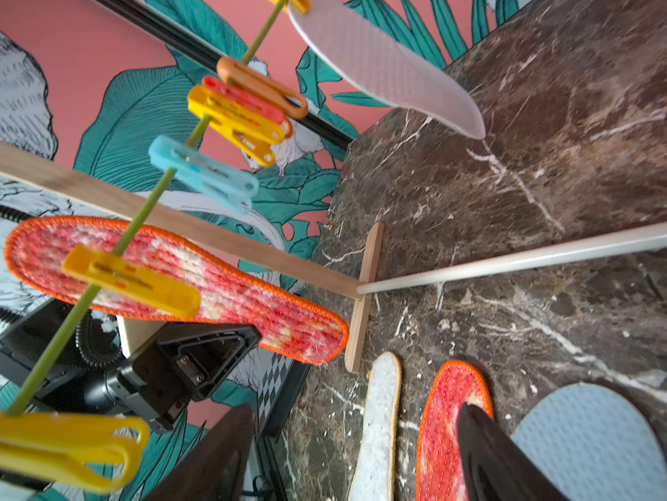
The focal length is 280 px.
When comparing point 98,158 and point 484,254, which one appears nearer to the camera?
point 484,254

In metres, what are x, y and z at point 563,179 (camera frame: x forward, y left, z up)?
(0.224, -0.194, 0.055)

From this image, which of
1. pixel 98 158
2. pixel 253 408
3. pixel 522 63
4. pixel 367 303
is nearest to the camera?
pixel 522 63

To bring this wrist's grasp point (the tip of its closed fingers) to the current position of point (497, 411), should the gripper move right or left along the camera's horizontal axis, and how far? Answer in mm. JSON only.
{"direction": "right", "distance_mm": 124}

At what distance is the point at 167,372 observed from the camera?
22.8 cm

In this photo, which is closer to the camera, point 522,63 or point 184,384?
point 184,384

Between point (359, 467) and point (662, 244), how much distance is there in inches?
12.89

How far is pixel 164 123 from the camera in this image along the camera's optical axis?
666 millimetres

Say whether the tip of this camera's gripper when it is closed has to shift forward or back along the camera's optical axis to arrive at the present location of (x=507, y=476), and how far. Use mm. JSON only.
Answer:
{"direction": "back", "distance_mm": 32}

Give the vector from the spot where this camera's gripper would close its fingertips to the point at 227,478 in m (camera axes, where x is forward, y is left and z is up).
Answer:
(-0.015, 0.036, -0.007)

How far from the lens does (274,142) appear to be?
17.6 cm

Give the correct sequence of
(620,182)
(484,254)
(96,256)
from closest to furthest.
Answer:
(96,256)
(620,182)
(484,254)

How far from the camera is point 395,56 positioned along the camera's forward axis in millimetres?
249

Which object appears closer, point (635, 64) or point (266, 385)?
point (635, 64)

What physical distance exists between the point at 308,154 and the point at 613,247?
0.724 m

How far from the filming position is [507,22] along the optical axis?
0.352 meters

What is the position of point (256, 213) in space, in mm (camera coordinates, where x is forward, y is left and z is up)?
(743, 197, 86)

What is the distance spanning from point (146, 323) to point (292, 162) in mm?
613

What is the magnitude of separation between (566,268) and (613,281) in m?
0.030

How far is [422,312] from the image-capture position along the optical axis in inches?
12.60

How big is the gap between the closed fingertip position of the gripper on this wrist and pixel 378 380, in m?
0.261

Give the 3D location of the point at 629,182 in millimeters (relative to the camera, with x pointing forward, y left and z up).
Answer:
(183, -207, 44)

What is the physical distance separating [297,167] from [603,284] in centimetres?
70.9

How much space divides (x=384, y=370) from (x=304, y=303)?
17.4 centimetres

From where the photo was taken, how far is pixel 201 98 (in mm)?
172

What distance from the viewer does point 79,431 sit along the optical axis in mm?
116

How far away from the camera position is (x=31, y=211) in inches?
22.84
